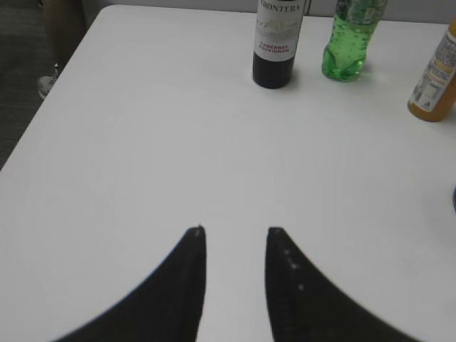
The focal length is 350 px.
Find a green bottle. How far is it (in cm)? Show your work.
Position in the image: (351, 39)
Edges: (331, 32), (369, 42)
Apparent span = √((369 - 331)² + (42 - 32)²) = 39 px
Physical span ≈ 5.5 cm
Depth = focal length · physical span / apparent span = 350 · 5.5 / 39 = 49.4 cm
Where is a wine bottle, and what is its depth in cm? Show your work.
Position in the image: (276, 39)
Edges: (254, 41), (297, 45)
Apparent span = √((297 - 254)² + (45 - 41)²) = 43 px
Physical span ≈ 6.0 cm
Depth = focal length · physical span / apparent span = 350 · 6.0 / 43 = 48.8 cm
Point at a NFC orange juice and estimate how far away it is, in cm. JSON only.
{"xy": [435, 75], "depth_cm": 43.8}
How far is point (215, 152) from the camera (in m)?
0.45
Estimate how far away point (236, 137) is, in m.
0.47
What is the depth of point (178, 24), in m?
0.66
